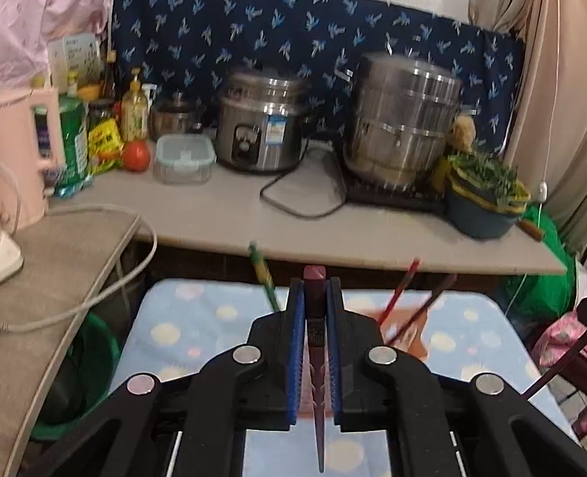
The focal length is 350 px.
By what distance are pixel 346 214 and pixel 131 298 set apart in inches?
21.67

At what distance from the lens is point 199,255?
2.465 feet

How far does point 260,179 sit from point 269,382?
838 millimetres

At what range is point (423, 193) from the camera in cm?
86.5

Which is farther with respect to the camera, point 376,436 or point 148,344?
point 148,344

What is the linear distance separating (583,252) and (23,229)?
70.93 inches

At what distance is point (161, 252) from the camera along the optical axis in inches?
30.07

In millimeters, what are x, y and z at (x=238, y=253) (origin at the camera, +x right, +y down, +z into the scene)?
(-104, 29, 654)

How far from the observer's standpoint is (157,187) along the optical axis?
30.59 inches

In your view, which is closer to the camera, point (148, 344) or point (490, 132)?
point (148, 344)

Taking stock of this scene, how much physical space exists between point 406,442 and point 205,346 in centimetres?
47.9

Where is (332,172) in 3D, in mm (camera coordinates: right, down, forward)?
(115, -196, 1005)

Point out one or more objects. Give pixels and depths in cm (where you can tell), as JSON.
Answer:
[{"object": "rice cooker", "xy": [261, 130], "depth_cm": 82.2}, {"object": "green basin", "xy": [89, 361], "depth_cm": 61.7}, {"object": "counter", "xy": [213, 221], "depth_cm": 70.6}, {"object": "pink kettle", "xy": [27, 159], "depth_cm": 48.3}, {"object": "green utensil", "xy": [261, 268]}, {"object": "blue dotted table", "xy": [196, 328], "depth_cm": 51.9}]

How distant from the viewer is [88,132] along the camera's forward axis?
81.9cm

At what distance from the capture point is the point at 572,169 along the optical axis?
1.01 m

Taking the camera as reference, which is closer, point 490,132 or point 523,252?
point 523,252

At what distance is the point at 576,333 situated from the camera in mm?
822

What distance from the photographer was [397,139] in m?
0.75
